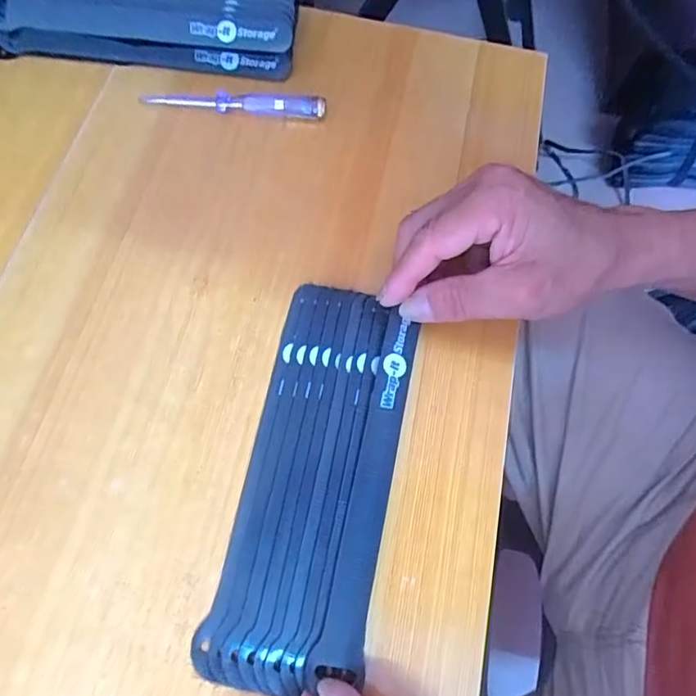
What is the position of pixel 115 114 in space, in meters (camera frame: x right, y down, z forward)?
(-0.156, -0.156, 0.350)

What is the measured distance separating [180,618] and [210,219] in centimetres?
22.1

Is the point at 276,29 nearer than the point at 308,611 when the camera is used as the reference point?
No

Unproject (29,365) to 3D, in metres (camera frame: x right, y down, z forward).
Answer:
(-0.174, 0.010, 0.286)

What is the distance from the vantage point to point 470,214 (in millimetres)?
249

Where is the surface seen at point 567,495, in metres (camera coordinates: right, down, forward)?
(0.164, 0.111, 0.393)

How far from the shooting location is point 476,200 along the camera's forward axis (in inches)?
9.72

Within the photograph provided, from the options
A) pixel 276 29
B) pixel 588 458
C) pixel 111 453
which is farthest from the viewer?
pixel 588 458

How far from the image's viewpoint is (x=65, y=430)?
0.916 ft

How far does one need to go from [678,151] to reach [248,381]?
0.957m

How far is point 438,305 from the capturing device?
0.275 m

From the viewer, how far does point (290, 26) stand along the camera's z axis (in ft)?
1.127

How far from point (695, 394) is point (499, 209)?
234 millimetres

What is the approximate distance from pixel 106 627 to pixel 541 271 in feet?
0.872

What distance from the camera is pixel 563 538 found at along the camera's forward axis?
1.278 ft

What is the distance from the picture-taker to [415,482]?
0.904ft

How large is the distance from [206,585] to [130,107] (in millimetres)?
302

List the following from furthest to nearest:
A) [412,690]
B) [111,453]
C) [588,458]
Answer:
[588,458], [111,453], [412,690]

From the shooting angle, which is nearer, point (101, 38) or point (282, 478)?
point (282, 478)

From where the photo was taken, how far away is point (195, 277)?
1.015 feet

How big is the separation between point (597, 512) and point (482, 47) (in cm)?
35.0

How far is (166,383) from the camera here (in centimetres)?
28.7

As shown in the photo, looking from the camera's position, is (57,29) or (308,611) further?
(57,29)
